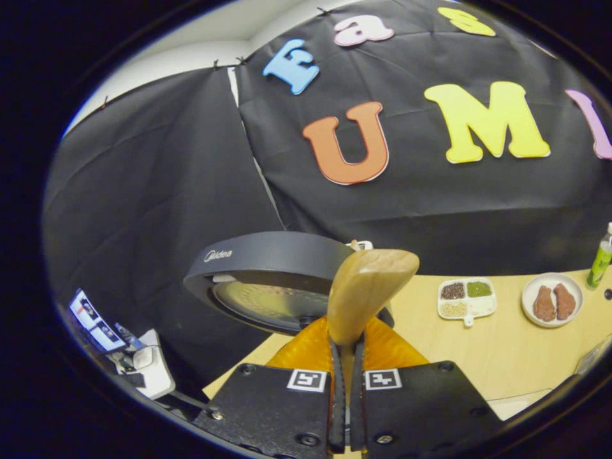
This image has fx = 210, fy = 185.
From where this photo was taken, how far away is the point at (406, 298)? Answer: 519mm
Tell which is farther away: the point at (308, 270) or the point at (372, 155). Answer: The point at (372, 155)
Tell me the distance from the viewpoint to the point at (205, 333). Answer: 898mm
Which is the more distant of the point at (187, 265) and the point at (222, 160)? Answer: The point at (187, 265)
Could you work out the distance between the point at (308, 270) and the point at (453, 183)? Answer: 600mm
